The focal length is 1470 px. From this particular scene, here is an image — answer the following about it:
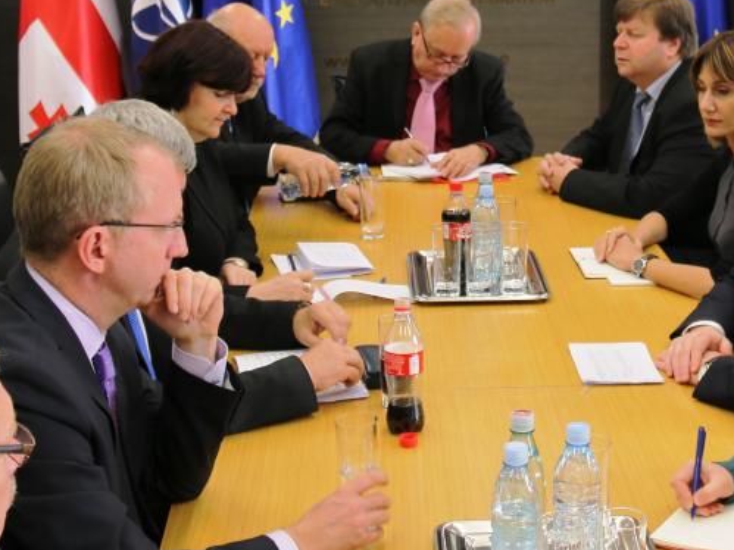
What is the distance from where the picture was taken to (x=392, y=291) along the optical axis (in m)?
3.63

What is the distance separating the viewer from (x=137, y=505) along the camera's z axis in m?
2.60

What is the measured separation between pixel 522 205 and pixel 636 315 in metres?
1.18

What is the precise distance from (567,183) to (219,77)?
1.33 metres

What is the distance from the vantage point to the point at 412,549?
2336 millimetres

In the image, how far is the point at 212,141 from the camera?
430cm

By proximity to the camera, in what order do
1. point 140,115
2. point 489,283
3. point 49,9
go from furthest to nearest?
point 49,9
point 489,283
point 140,115

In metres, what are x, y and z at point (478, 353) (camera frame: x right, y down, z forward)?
(0.24, 0.17, 3.22)

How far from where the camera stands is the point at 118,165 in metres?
2.36

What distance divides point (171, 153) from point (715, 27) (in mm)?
4414

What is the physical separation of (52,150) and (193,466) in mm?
599

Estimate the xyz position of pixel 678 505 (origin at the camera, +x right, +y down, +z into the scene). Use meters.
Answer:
(0.52, 0.38, 2.46)

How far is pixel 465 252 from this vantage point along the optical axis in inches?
145

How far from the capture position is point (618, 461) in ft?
8.66

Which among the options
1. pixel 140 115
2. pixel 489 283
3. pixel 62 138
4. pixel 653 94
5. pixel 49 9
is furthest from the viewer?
pixel 49 9

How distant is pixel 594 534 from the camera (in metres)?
2.16

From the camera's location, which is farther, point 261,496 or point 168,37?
point 168,37

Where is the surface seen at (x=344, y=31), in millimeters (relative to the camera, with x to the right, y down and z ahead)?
(-99, -1084, 6491)

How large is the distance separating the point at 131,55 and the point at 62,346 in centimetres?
431

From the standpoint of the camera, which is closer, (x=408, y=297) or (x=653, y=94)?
(x=408, y=297)

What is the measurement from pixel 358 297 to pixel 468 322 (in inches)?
13.3

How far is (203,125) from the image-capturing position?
3.88 m
